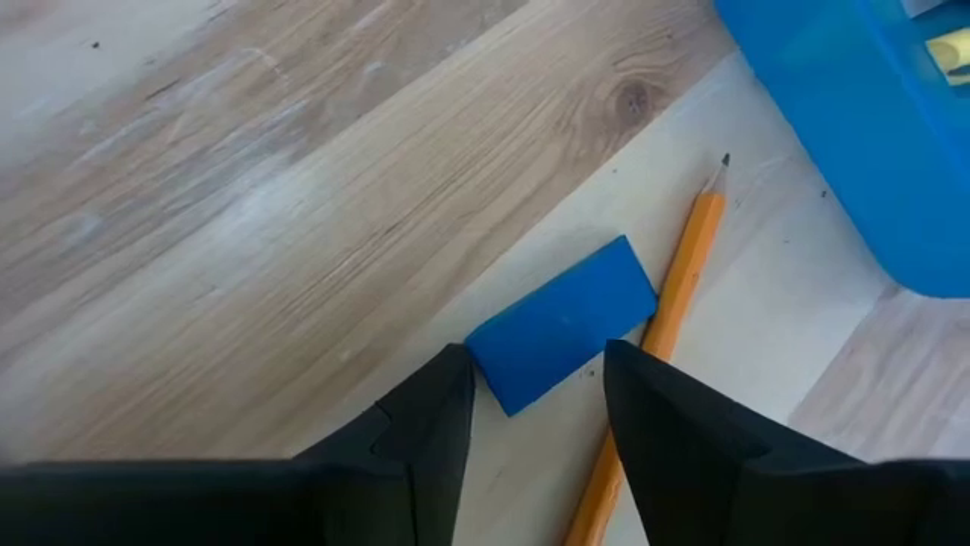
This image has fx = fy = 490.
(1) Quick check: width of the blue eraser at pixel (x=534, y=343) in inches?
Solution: 0.8 inches
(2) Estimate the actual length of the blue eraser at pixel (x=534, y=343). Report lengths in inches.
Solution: 1.8 inches
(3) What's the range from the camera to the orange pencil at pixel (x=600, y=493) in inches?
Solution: 4.5 inches
